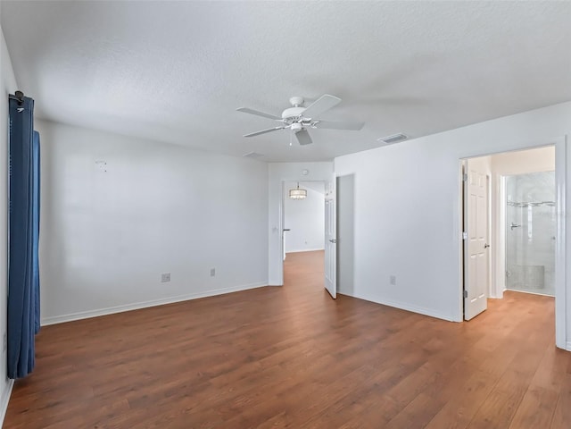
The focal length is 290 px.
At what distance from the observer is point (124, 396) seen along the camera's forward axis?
2.16 meters

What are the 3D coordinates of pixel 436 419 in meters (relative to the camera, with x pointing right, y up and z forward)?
(0.99, -1.34, 1.89)

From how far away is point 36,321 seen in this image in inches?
115

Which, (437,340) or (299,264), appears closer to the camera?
(437,340)

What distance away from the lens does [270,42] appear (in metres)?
1.89

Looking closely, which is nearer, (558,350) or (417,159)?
(558,350)

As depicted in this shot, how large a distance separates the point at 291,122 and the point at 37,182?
8.71 ft

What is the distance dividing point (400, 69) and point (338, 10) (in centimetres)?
84

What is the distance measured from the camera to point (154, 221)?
443 cm

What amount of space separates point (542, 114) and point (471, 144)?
2.28ft

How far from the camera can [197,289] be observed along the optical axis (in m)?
4.86

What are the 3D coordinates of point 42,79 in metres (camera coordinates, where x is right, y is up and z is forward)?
(-2.09, 1.16, 2.49)

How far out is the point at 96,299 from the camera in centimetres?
391

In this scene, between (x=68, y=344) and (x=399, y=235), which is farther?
(x=399, y=235)

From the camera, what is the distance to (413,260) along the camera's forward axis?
164 inches

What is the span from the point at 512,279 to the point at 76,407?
6.59 meters

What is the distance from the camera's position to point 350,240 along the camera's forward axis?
510 centimetres

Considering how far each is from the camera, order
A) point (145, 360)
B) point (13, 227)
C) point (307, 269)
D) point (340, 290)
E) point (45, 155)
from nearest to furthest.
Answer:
1. point (13, 227)
2. point (145, 360)
3. point (45, 155)
4. point (340, 290)
5. point (307, 269)

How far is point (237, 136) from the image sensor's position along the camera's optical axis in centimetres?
405

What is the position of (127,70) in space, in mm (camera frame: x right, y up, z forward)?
(-1244, 1132, 2273)

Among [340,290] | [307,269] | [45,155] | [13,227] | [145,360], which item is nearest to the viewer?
[13,227]

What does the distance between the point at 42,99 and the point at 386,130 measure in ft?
12.6

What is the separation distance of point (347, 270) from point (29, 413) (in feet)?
14.0
